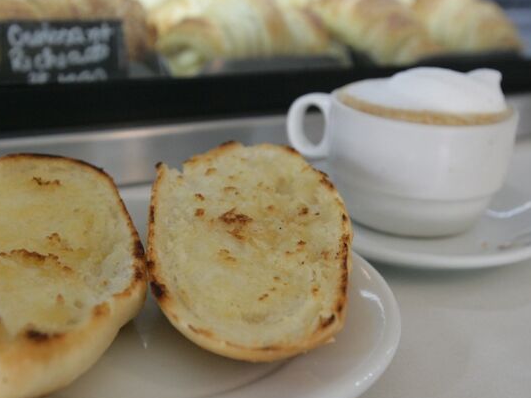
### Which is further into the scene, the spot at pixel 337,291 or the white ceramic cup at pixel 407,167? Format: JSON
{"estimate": "white ceramic cup at pixel 407,167"}

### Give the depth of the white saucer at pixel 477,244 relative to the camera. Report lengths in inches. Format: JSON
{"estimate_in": 20.0}

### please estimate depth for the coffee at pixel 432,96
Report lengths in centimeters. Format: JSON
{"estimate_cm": 48.9}

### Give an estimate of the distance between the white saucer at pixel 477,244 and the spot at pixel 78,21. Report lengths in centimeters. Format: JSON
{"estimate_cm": 25.9}

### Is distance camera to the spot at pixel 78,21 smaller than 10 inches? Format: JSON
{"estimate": false}

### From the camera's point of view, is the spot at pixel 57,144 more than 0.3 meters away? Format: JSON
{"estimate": true}

